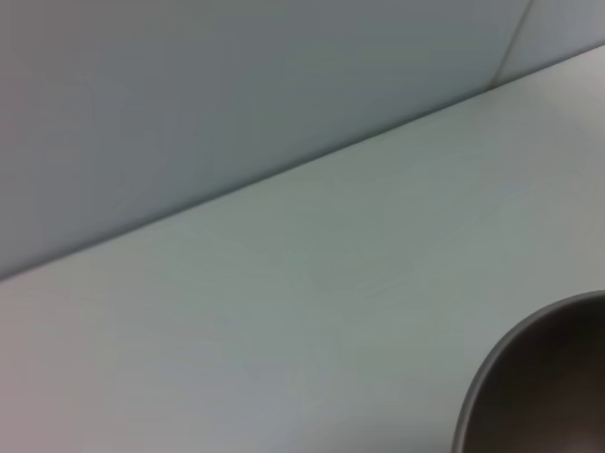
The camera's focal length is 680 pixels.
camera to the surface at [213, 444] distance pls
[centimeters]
28.5 cm
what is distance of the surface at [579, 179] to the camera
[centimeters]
44.7 cm
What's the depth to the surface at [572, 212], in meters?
0.423 m
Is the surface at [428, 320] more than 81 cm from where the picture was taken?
nope
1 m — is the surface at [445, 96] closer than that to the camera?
yep
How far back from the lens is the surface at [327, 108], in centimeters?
40.0 cm
